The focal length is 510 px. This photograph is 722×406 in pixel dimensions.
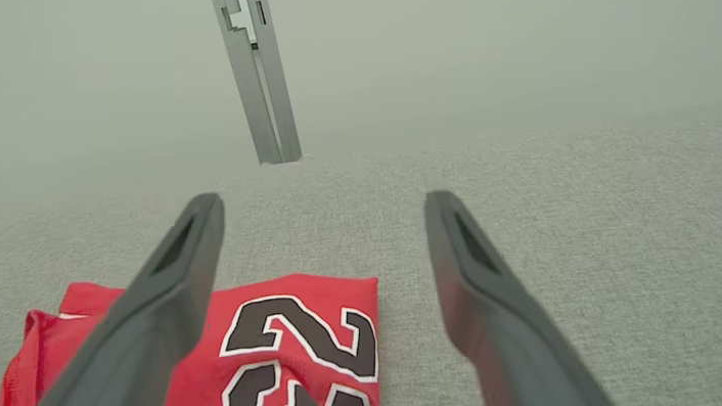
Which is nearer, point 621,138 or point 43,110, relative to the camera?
point 621,138

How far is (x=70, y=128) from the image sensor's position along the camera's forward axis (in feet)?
2.711

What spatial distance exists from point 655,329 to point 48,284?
408 millimetres

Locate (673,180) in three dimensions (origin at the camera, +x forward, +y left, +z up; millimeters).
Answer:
(388, -226, 17)

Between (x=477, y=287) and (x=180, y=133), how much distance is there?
32.46 inches

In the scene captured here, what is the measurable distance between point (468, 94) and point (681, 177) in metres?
0.442

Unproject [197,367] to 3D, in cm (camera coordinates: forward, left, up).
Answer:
(23.5, 7.6, -7.7)

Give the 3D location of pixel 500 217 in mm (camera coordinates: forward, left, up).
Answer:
(372, -98, -10)

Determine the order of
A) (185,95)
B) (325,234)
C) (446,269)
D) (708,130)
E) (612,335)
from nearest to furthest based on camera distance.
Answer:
(446,269) → (612,335) → (325,234) → (708,130) → (185,95)

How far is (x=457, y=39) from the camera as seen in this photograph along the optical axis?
75.7 cm

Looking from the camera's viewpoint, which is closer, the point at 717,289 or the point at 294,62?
the point at 717,289

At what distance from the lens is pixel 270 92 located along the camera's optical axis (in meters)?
0.799

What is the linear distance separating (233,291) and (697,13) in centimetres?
78.0

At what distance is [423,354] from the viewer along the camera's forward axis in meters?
0.276

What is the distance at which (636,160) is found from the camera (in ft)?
1.386

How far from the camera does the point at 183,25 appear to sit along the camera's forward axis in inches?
29.18

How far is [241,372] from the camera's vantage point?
0.235 meters

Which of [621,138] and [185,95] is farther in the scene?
[185,95]

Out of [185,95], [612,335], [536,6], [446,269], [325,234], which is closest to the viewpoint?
[446,269]

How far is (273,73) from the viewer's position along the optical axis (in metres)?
0.782

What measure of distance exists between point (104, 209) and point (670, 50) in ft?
2.618

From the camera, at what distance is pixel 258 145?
2.776 ft
